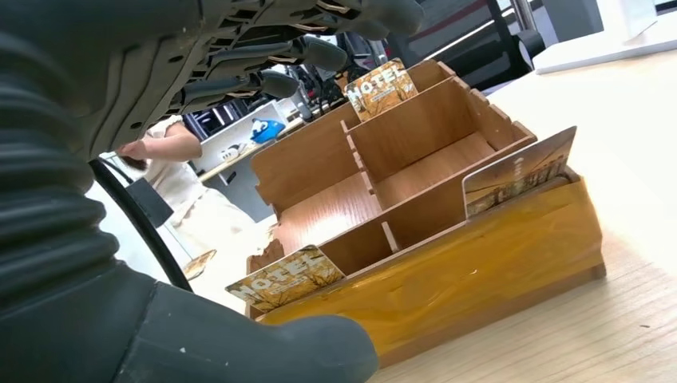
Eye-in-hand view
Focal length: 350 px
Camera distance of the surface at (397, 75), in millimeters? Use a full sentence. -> Measured from the camera, the surface at (397, 75) is 330 millimeters away.
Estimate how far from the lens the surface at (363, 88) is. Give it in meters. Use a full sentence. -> From the viewpoint of this photo, the surface at (363, 88) is 0.335 meters away.
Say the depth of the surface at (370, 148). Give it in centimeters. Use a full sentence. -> The distance between the lens and the surface at (370, 148) is 32.6 centimeters.
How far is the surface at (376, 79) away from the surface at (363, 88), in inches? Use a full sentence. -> The real-world distance between the surface at (376, 79) and the surface at (363, 88) is approximately 0.6 inches.
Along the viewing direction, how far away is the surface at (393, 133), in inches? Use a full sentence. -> Looking through the camera, the surface at (393, 133) is about 12.7 inches away.
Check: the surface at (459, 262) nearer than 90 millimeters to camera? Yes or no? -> No.
